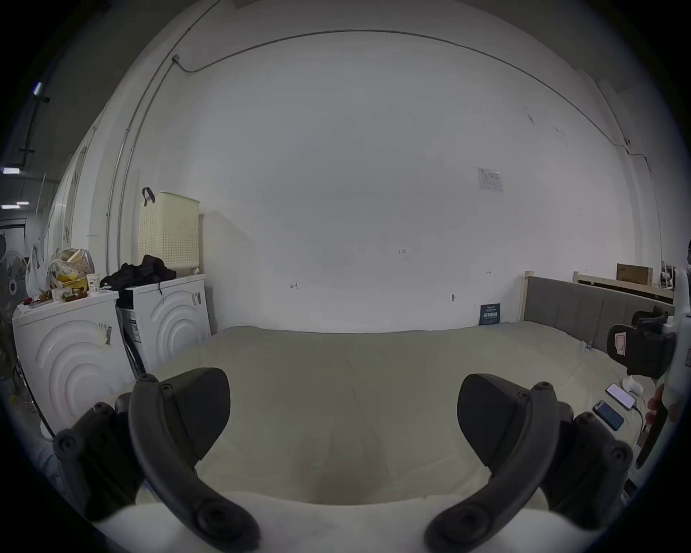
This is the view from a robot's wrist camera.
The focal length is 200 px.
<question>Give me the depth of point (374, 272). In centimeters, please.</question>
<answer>Around 116.9 cm.</answer>
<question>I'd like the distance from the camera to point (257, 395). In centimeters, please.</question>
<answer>It's roughly 54.0 cm from the lens.</answer>
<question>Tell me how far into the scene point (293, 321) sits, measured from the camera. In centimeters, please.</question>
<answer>It's 123.0 cm away.</answer>
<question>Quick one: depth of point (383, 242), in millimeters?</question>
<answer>Roughly 1150 mm.</answer>
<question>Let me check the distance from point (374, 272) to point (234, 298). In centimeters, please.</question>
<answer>Around 93.6 cm, point to point.</answer>
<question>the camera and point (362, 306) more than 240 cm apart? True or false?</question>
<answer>False.</answer>
